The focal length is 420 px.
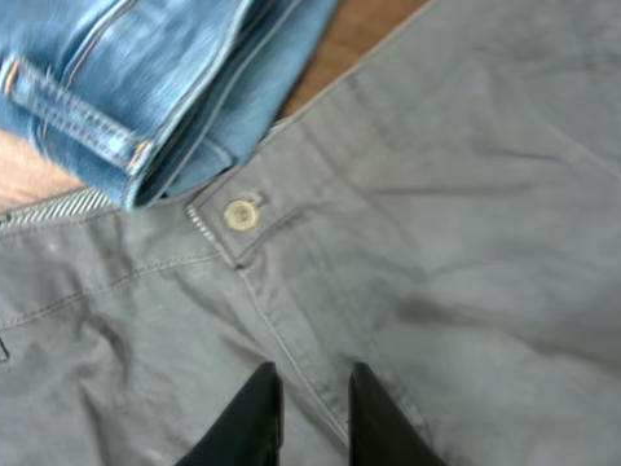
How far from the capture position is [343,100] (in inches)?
8.81

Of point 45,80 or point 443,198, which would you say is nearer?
point 45,80

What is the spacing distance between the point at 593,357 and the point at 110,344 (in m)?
0.299

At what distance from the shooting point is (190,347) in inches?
8.47

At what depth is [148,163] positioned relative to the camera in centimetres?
13.9

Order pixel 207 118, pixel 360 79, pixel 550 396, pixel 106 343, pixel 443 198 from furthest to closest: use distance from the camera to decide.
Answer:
pixel 550 396 > pixel 443 198 > pixel 360 79 > pixel 106 343 > pixel 207 118

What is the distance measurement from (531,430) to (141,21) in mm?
312

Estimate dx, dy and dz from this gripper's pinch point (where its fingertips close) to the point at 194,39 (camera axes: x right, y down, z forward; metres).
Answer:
(-0.041, -0.101, 0.050)

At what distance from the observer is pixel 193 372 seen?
0.711 feet

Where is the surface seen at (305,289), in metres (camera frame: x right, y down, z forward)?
(-0.002, 0.031, 0.229)

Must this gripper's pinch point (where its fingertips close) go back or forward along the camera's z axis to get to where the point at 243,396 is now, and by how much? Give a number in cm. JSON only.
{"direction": "back", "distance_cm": 1.8}

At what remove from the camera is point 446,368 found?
0.257 metres

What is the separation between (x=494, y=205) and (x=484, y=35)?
0.100 meters

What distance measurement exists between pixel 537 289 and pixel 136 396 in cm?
24.4

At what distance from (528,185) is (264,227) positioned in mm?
170

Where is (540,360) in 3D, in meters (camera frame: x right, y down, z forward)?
(0.149, 0.083, 0.268)

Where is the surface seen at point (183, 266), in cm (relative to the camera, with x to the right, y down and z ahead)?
(-6.3, 1.6, 21.0)

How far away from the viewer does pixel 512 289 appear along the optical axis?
10.31 inches

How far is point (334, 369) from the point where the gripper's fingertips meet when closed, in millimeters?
148

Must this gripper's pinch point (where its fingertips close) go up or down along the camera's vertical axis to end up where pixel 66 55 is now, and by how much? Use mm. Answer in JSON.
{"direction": "up", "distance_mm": 90}

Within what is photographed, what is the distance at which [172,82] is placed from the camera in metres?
0.140

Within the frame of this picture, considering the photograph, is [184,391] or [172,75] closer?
[172,75]

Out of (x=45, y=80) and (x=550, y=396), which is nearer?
(x=45, y=80)

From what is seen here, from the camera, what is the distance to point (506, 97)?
25.2 cm

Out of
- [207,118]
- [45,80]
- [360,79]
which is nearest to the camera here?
[45,80]

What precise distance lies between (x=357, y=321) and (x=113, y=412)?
0.441 feet

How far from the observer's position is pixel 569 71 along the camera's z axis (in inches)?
10.36
